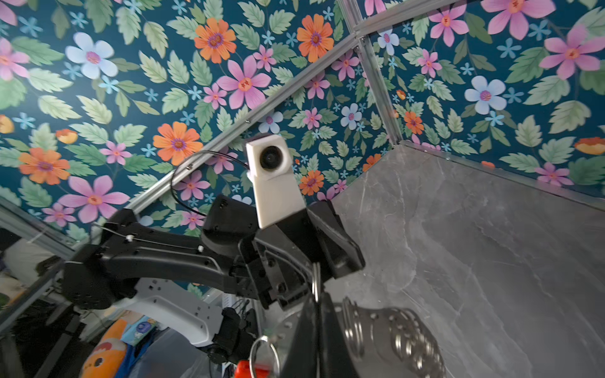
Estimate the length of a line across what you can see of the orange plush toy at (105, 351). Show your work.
Real size ~ 10.5 cm
Opposite edges: (97, 345), (122, 362)
Apparent size = sqrt((122 - 97)**2 + (362 - 345)**2) = 30 px
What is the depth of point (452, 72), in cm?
51.1
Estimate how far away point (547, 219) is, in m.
0.41
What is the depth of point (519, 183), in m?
0.49
